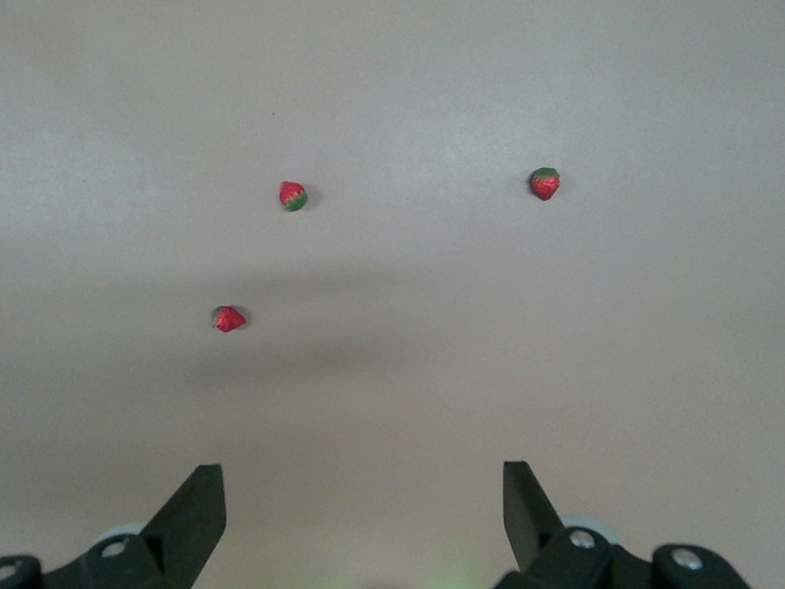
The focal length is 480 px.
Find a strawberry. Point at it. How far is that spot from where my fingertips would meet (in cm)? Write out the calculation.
Where the fingertips would meet: pixel (364, 469), depth ≈ 16.4 cm
Strawberry: pixel (546, 180), depth ≈ 54.6 cm
Forward = object depth - fingertip depth = 54.6 - 16.4 = 38.2 cm
Right of the fingertips ≈ 18.5 cm
Down from the fingertips ≈ -19.3 cm
Distance = sqrt(forward^2 + right^2 + down^2) = sqrt(38.2^2 + 18.5^2 + (-19.3)^2) = 46.6 cm
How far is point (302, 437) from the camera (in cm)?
63.7
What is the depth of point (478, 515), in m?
0.65
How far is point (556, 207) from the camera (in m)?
0.57
